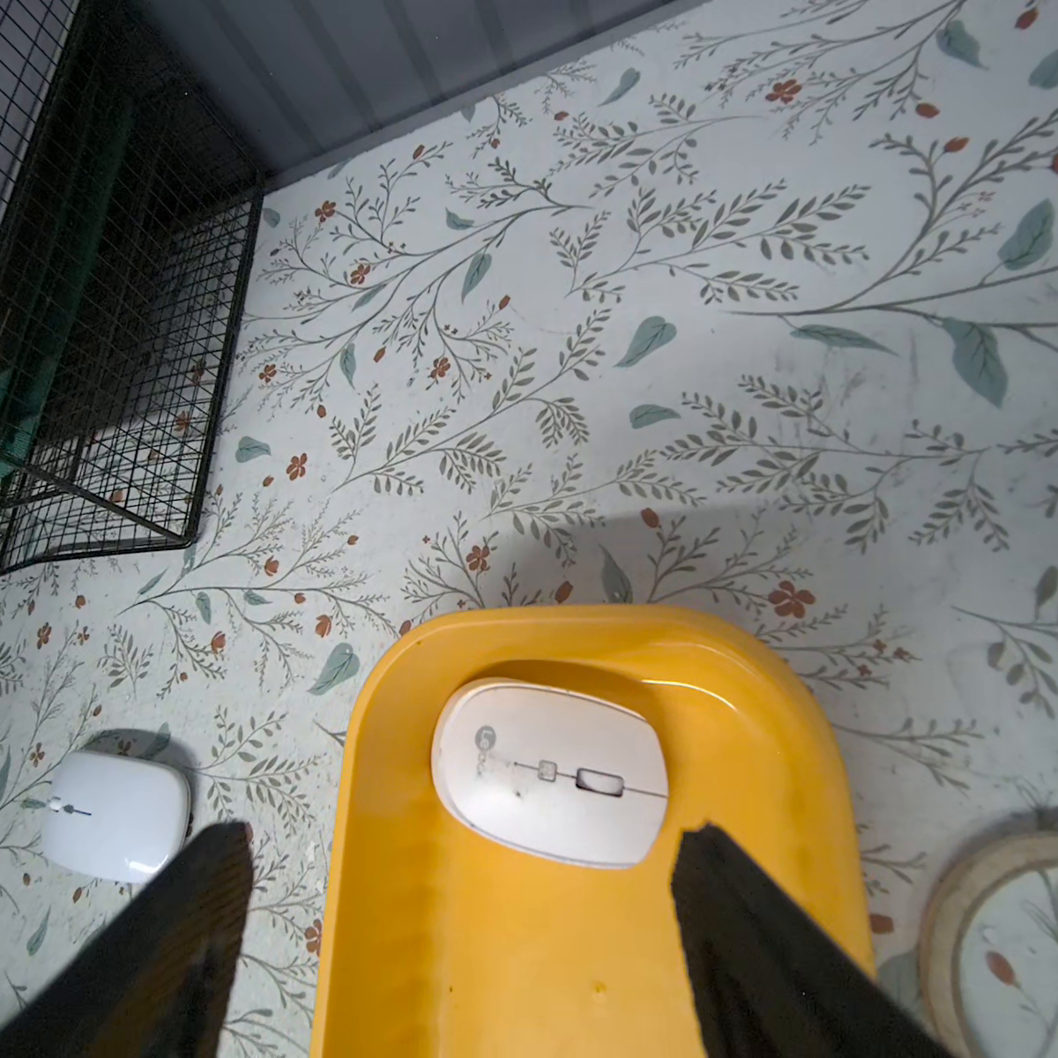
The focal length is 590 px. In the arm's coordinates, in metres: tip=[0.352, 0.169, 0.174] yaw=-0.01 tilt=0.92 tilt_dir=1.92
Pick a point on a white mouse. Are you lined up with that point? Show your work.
White mouse: at (548, 762)
Spot straight below the gripper: (633, 811)
Offset right in the picture ≈ -0.028 m
Offset up in the picture ≈ 0.015 m
Picture right, in the arm's axes = (cos(yaw), sin(yaw)) = (cos(-0.01), sin(-0.01)) = (1.000, -0.010)
Picture up, in the arm's axes = (-sin(yaw), cos(yaw)) = (0.010, 1.000)
Move = offset right × picture right + offset up × picture up = -0.028 × (1.000, -0.010) + 0.015 × (0.010, 1.000) = (-0.028, 0.015) m
Goal = tip + move = (0.352, 0.169) + (-0.028, 0.015) = (0.324, 0.184) m
Distance to move = √((-0.028)² + 0.015²) = 0.032 m
Lined up (within 0.02 m)? 0.032 ≥ 0.02, so no
